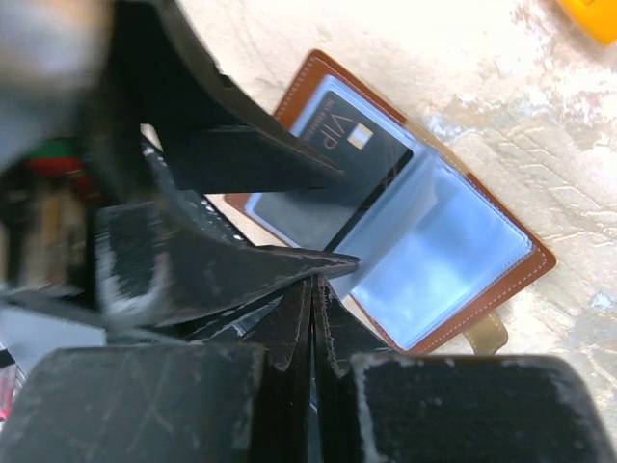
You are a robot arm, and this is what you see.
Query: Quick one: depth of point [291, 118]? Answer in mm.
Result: 200mm
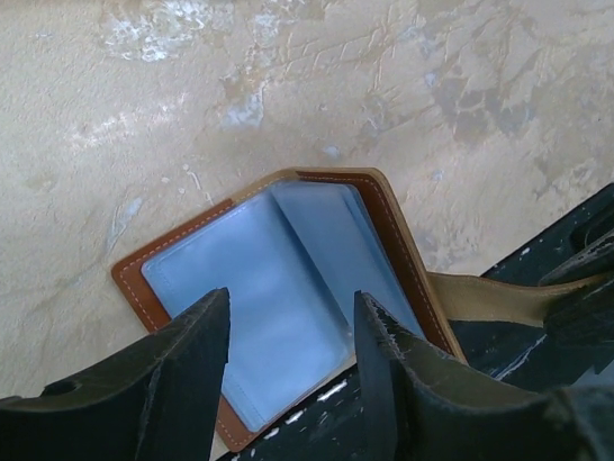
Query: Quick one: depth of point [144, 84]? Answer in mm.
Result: 177mm
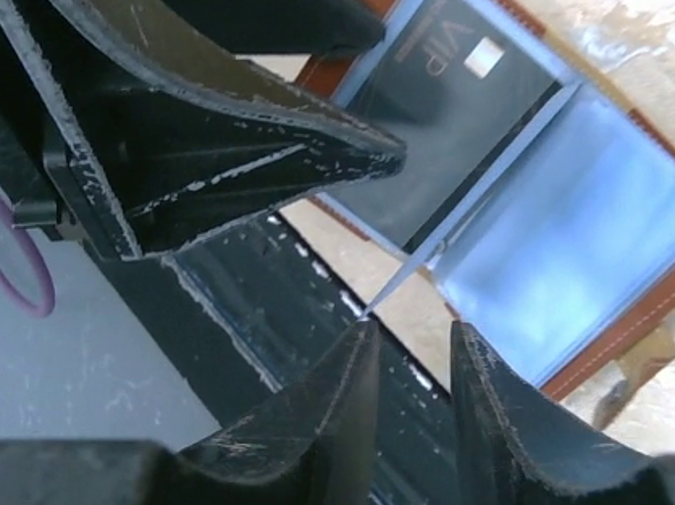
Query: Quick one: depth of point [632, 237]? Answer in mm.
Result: 199mm
